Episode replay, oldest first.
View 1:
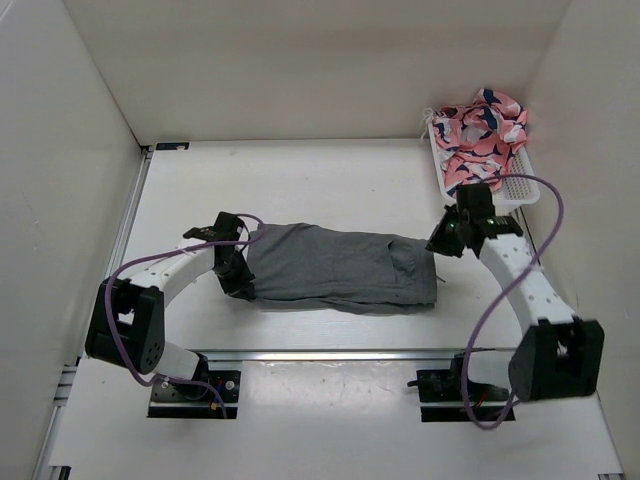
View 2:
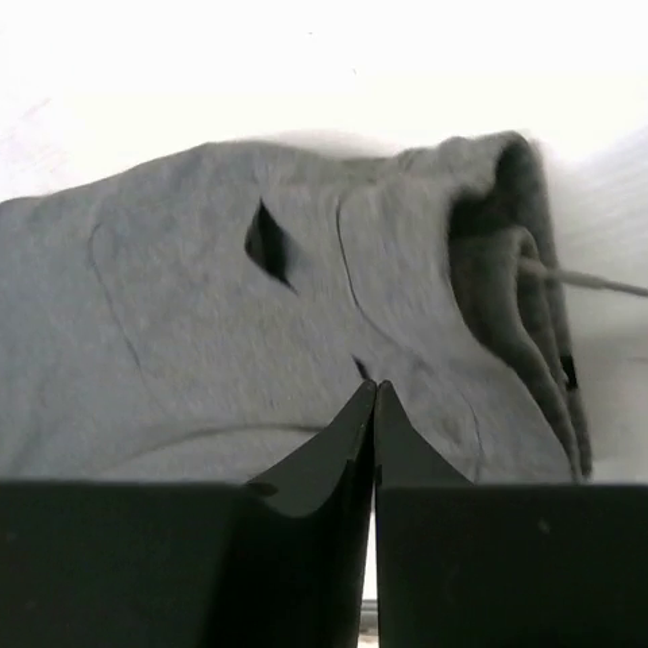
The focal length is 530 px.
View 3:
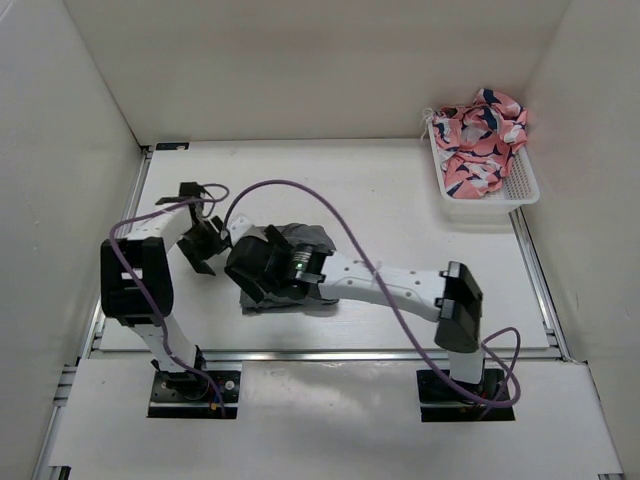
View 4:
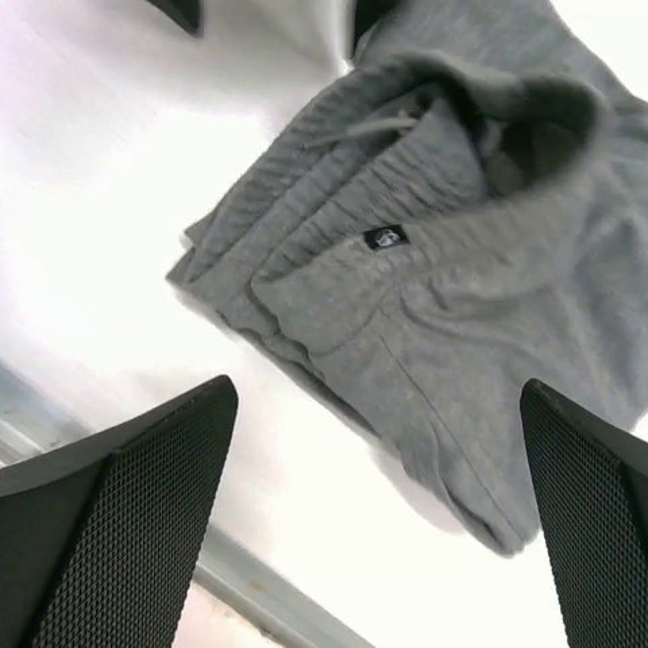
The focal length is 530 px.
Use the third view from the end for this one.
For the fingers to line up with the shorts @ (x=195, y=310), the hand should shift 113 mm left.
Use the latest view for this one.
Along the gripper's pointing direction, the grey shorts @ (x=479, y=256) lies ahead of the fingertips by 137 mm.
